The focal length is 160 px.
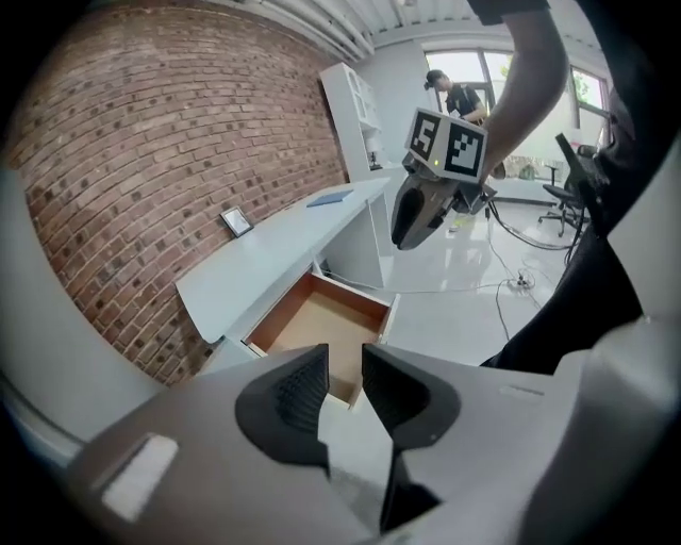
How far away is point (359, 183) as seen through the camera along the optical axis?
1.00 m

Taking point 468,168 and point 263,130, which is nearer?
point 468,168

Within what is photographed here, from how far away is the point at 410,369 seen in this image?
0.228ft

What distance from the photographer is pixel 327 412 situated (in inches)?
22.99

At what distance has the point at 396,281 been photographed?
3.855ft

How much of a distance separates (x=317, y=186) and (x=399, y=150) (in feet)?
5.63

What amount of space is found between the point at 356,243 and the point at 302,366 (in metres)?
0.96

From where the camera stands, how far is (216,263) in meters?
0.50

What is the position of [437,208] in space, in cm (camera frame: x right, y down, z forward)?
(11.8, -7.6, 18.1)

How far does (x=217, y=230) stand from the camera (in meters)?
0.65

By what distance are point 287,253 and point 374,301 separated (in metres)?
0.27

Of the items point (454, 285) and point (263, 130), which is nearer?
point (263, 130)

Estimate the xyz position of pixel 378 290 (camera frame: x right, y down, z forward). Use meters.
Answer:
(0.245, 0.160, 1.155)

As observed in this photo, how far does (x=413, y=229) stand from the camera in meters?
0.21

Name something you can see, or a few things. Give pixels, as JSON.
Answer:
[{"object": "brick wall", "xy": [128, 159]}]

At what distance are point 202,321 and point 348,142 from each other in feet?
5.79

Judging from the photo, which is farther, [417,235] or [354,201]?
[354,201]

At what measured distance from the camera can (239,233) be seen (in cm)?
70.2
